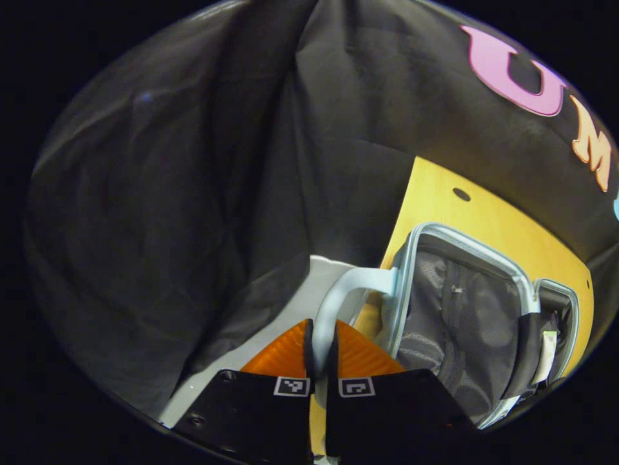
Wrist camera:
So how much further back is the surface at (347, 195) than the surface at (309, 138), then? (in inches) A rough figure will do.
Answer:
around 5 inches
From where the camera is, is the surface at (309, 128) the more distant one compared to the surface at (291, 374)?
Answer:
yes
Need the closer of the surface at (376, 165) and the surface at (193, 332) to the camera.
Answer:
the surface at (193, 332)
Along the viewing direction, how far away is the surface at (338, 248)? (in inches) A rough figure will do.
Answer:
around 38 inches
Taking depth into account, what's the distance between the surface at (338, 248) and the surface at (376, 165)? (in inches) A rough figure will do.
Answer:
around 20 inches
